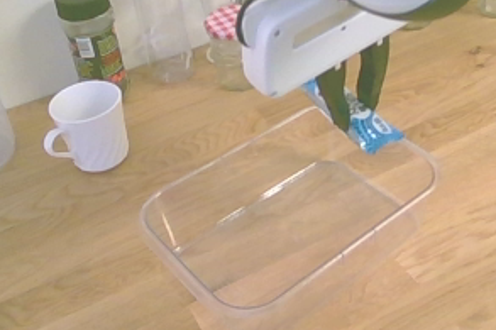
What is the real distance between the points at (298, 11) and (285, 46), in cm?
3.0
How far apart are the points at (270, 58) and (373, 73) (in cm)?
13.6
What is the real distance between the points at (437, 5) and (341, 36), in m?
0.19
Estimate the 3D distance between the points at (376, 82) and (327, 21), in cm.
11.6
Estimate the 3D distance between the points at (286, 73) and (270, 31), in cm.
4.7
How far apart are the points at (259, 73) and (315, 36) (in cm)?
5.2
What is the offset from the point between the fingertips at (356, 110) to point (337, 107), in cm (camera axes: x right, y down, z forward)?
-2.0, -0.3, -2.3
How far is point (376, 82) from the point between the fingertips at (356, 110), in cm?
4.1
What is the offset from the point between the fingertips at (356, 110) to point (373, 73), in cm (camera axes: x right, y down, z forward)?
1.1, -3.3, -3.8
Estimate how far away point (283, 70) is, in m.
0.51
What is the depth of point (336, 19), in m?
0.52
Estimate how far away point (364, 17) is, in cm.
53.6
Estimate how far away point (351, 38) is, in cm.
54.0
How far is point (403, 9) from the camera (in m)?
0.35
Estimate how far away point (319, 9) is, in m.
0.50
